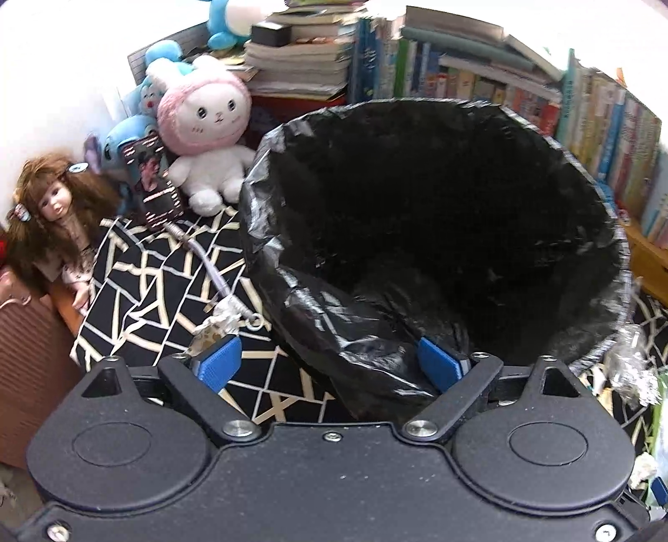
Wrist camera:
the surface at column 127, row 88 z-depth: 451 millimeters
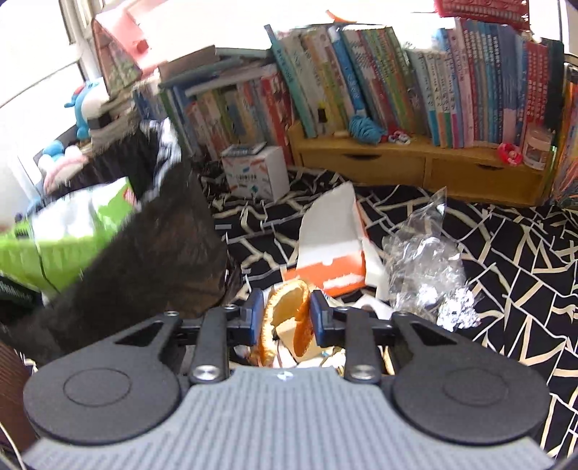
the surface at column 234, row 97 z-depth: 468 millimeters
